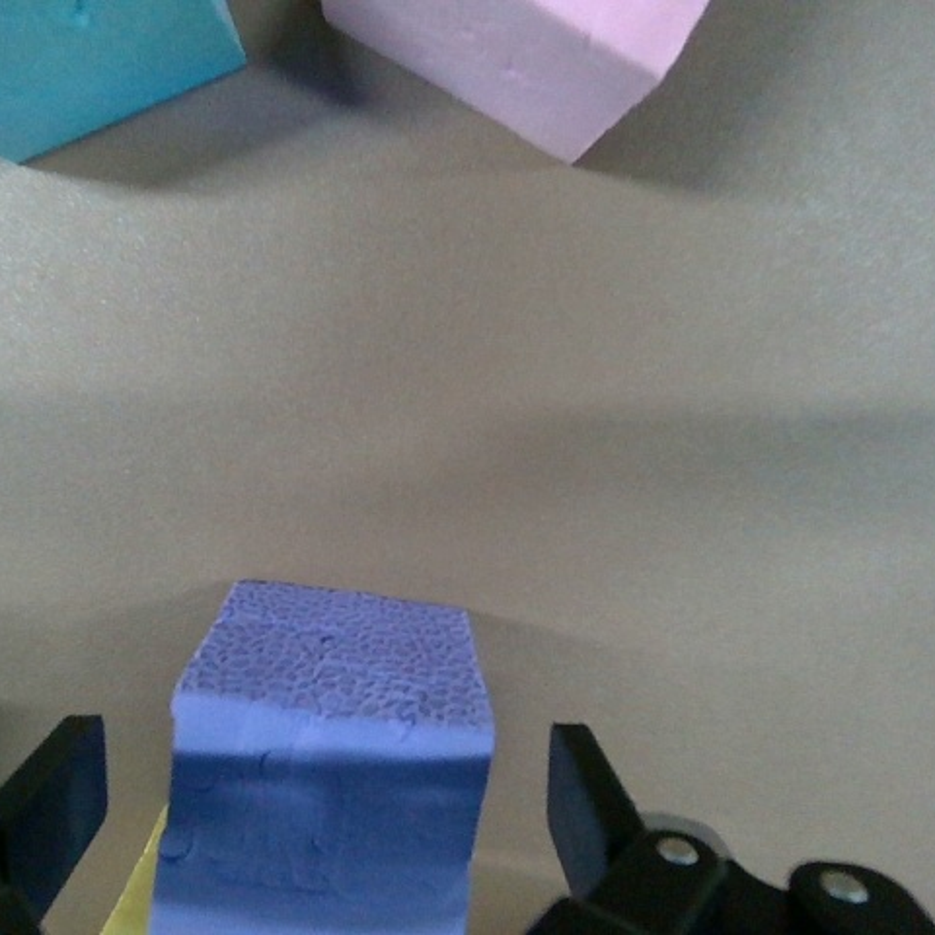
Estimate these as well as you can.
To move the view from the blue block at (22,76) over to the pink block at (554,69), should the frame pan right or left?
[a] right [b] left
=> [a] right
If the image were flipped left-to-right, on which side of the purple block at (334,710) would the blue block at (22,76) be, left or right?
[a] left [b] right
=> [b] right
When handing tools across in bottom-to-top image order, which of the pink block at (554,69) or the purple block at (334,710) passes over first?
[a] the pink block [b] the purple block
=> [b] the purple block
If the pink block at (554,69) were pushed sideways until it fit snugly against the purple block at (334,710), which way would it travel in the photo, right or left?
[a] right [b] left
=> [b] left
